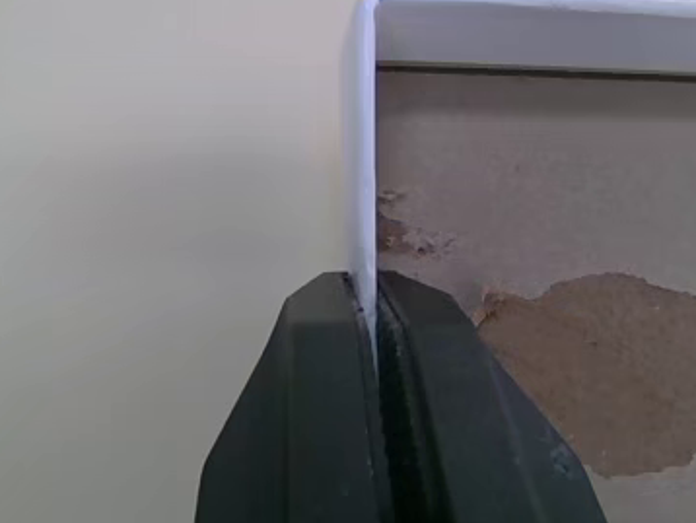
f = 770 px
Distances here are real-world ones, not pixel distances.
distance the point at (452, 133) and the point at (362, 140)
1.1 inches
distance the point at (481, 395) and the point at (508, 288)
1.7 inches
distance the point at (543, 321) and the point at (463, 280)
0.5 inches
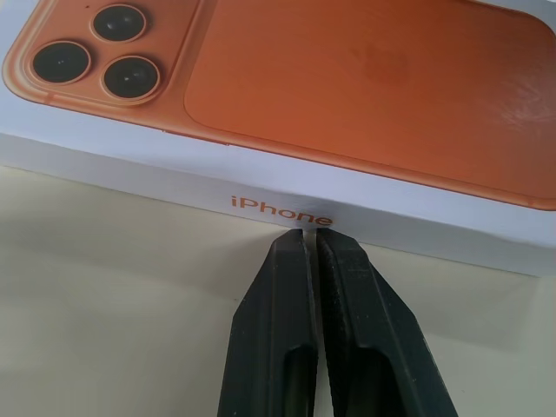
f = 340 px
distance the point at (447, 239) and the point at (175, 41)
3.6 inches
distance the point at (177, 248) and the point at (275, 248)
1.4 inches
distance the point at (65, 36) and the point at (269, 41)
2.2 inches
